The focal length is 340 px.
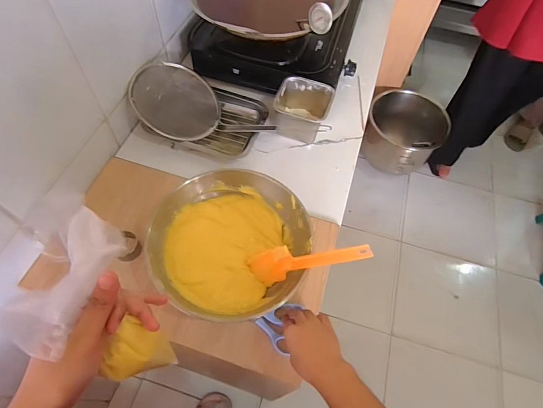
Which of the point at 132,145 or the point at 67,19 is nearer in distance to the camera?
the point at 67,19

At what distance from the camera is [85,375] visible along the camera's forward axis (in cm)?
26.5

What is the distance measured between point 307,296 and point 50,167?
1.608ft

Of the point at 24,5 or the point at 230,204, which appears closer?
the point at 24,5

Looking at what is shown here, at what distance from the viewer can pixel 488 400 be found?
1081mm

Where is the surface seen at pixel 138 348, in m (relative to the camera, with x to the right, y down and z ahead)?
(-0.117, 0.127, 0.301)

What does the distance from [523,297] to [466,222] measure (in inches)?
14.62

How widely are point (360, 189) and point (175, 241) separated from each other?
1.11 metres

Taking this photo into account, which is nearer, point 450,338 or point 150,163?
point 150,163

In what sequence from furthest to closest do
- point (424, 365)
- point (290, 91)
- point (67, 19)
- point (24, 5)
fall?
point (424, 365)
point (290, 91)
point (67, 19)
point (24, 5)

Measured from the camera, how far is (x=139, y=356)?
30.2cm

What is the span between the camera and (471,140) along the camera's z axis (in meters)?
1.51

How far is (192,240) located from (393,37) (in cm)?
117.3

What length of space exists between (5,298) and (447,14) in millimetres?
2423

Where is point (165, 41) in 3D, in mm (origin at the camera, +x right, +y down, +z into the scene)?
(-249, -380, 799)

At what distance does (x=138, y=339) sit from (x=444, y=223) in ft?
5.10

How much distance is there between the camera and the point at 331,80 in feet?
2.49

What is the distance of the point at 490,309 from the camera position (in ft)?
4.27

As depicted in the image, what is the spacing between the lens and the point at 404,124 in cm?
152.8

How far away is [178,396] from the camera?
1165 millimetres

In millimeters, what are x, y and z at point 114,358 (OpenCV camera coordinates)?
(-132, 130, 288)

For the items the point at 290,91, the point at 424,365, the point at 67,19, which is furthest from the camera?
the point at 424,365

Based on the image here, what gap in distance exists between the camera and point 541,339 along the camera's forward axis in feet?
4.23
